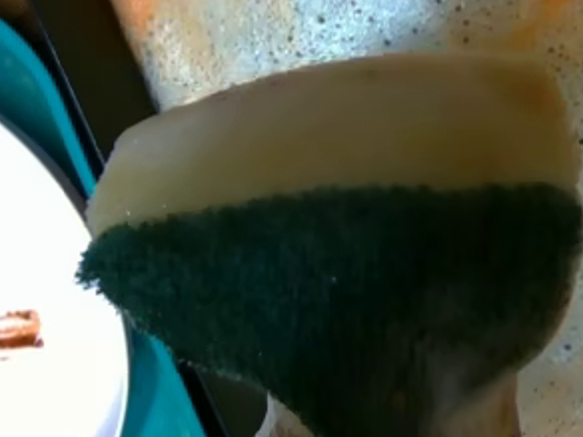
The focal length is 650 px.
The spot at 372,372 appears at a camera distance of 8.3cm.
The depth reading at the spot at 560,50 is 17.1cm.
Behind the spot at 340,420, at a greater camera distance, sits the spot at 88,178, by 12.4cm.
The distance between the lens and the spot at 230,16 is 18.9cm.
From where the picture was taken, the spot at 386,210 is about 8.5cm away.
